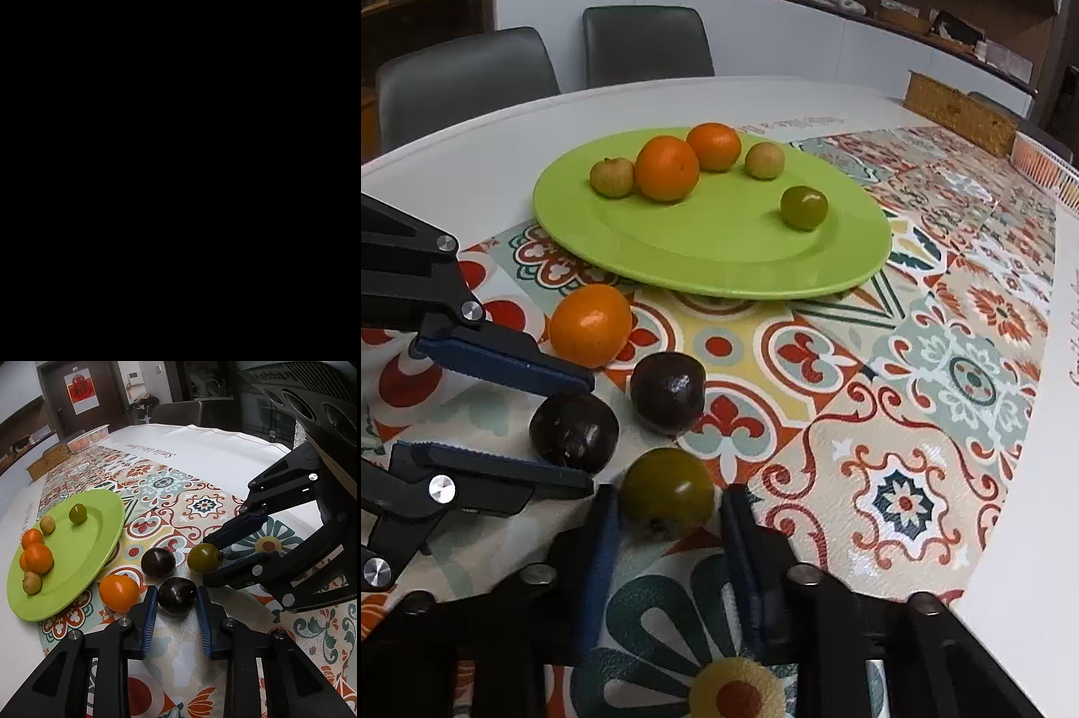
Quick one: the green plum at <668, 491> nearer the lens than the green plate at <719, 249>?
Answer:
yes
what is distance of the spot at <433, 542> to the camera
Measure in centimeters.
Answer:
10.4
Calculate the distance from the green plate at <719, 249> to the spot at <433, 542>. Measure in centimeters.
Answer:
19.0
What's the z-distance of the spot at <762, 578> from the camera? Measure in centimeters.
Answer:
7.6
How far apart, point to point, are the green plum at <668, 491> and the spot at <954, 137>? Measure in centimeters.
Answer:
90.3
